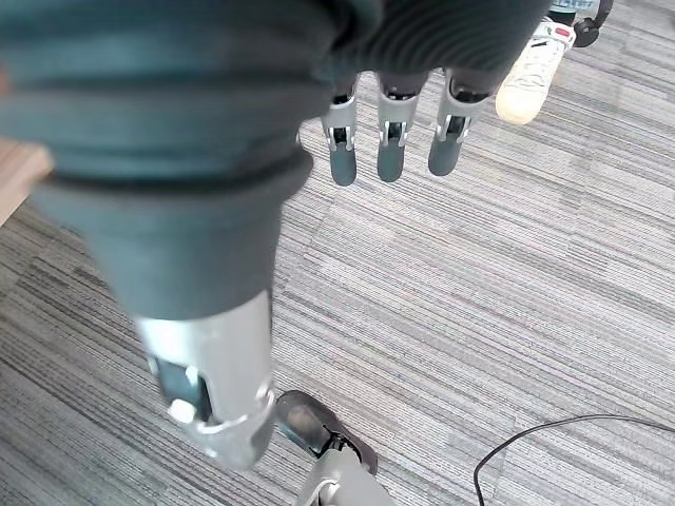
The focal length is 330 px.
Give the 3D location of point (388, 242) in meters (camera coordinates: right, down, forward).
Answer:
(0.122, -0.048, 0.606)

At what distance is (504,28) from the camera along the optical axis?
63 millimetres

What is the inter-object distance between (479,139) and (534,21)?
27.52 inches

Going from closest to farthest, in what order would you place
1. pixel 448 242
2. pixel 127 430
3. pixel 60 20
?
pixel 60 20 < pixel 127 430 < pixel 448 242

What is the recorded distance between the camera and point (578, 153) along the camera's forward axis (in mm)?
652

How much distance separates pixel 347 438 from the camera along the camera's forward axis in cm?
44.7

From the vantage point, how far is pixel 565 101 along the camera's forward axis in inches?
27.22

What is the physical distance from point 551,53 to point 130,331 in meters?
0.849

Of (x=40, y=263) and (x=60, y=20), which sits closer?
(x=60, y=20)

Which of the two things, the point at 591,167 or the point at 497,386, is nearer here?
the point at 497,386

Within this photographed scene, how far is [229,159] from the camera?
1.78 inches

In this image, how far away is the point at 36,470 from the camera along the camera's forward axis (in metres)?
0.490

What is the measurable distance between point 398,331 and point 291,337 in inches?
6.98

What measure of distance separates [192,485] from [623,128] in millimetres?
1006

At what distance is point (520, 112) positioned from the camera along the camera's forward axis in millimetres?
605

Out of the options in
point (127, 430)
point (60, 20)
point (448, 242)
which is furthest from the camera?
point (448, 242)

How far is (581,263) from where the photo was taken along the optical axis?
586mm

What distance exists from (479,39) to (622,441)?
2.224 feet

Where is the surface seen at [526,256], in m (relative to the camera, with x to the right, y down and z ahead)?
(0.362, -0.023, 0.592)

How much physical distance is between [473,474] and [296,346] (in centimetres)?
32.0

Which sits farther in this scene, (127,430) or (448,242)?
(448,242)

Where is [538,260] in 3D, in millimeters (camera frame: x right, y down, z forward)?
(380, -15, 589)

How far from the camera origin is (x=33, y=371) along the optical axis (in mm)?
534
